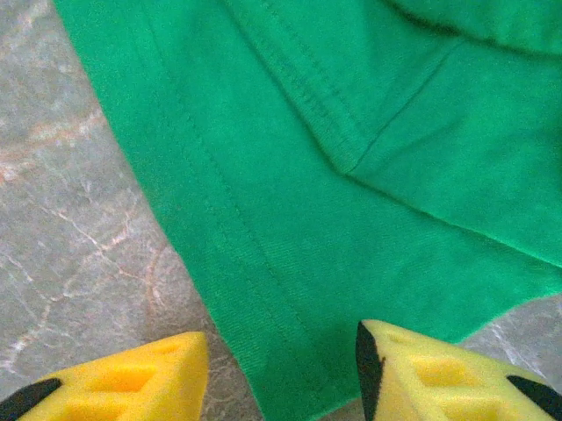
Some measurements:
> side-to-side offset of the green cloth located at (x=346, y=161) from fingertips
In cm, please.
right: 1.9
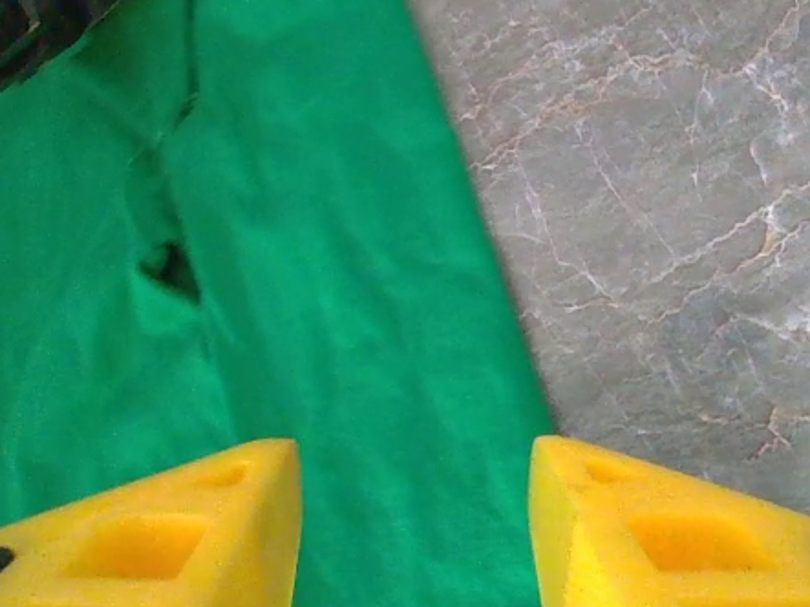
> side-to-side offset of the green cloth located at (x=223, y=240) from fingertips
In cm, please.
left: 7.1
